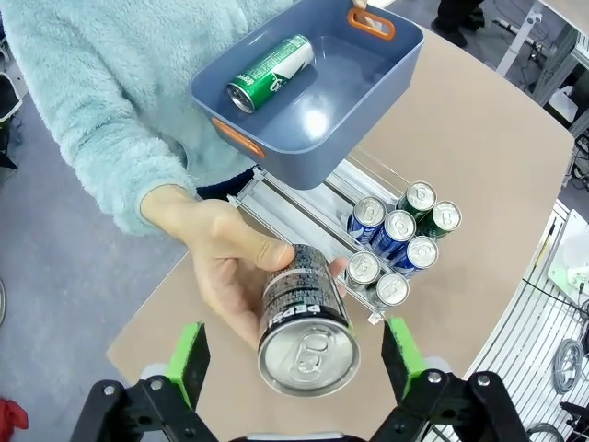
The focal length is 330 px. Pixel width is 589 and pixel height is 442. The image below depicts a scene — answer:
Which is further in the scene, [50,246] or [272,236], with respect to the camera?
[50,246]

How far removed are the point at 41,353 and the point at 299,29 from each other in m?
2.095

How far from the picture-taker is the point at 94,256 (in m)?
1.600

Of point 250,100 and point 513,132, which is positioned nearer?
point 250,100

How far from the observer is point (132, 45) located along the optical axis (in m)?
0.368

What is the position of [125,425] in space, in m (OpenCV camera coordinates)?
(-0.053, 0.063, 0.079)

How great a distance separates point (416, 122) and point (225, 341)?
2.080 ft

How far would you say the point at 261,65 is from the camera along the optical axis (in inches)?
16.07

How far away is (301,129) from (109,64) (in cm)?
28.7

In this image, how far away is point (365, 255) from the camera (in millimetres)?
512

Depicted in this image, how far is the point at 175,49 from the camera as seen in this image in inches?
15.92

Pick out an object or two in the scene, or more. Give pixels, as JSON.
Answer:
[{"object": "black can", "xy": [305, 318]}, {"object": "blue bin", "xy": [368, 83]}]

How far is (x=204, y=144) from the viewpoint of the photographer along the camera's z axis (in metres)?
0.548

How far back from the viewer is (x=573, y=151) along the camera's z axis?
1464 mm

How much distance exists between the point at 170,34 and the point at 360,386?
0.670 metres

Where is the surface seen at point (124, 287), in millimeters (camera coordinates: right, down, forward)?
(-897, 337, 1543)

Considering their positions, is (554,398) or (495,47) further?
(495,47)

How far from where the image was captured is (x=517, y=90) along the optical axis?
2.422 ft
